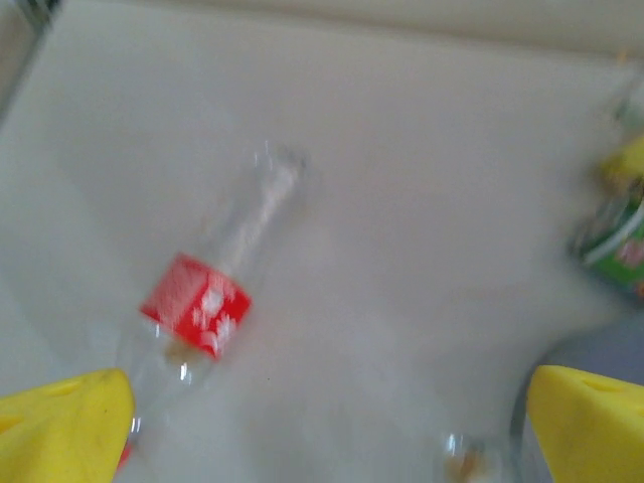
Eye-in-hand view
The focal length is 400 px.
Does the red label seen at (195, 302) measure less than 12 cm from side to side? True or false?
true
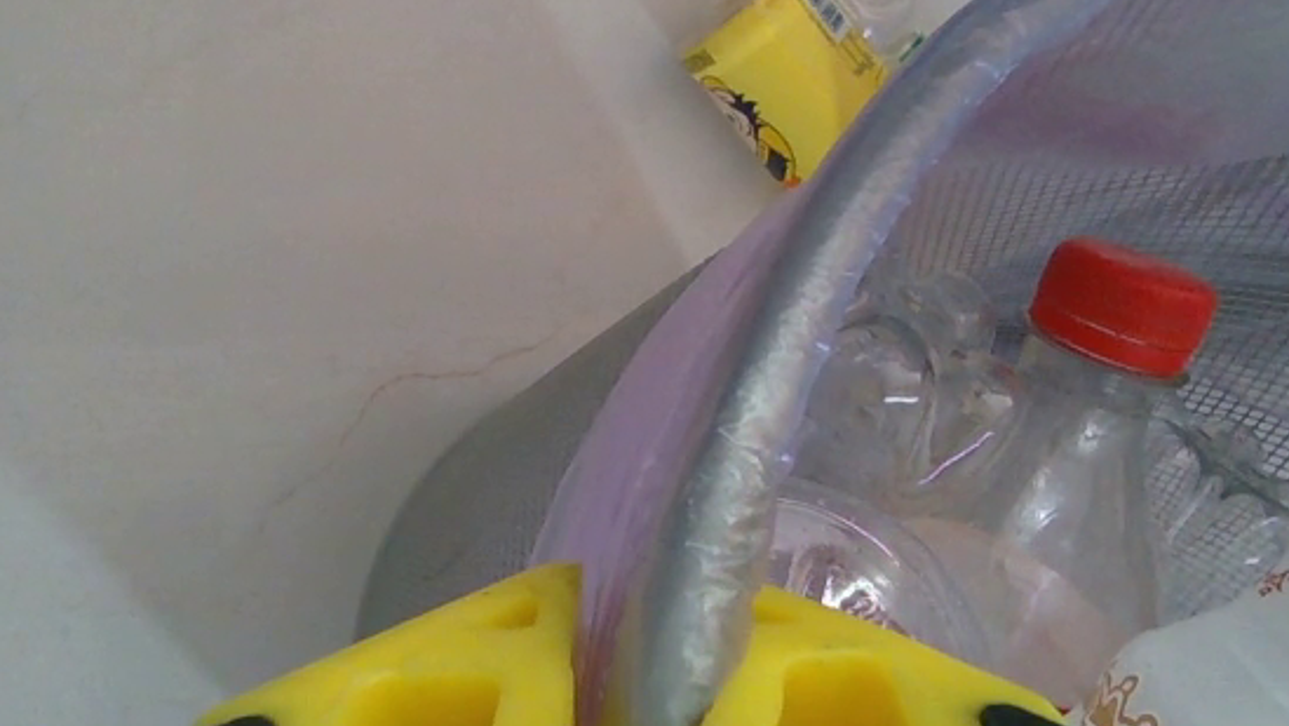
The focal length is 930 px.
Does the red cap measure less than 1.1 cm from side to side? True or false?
false
